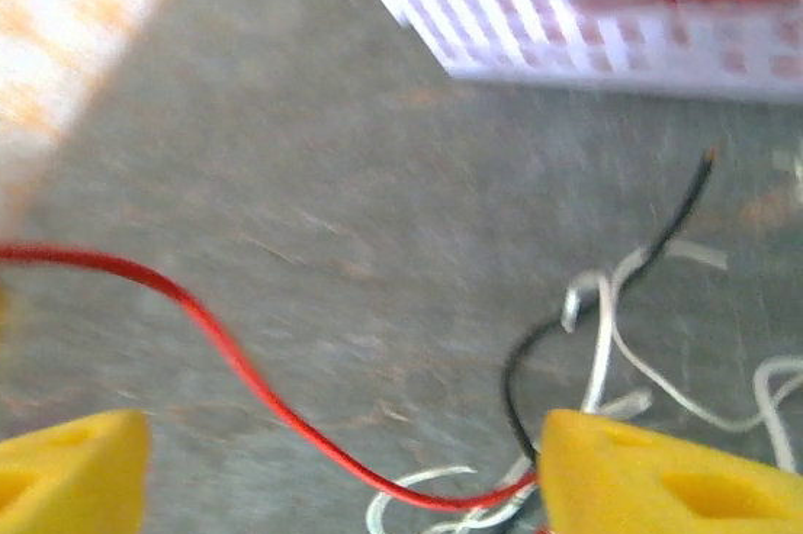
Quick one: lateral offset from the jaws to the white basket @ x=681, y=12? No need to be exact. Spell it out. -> eleven centimetres to the right
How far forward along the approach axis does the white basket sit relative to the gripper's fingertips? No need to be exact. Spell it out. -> twelve centimetres
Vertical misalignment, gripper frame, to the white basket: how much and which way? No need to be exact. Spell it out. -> six centimetres up
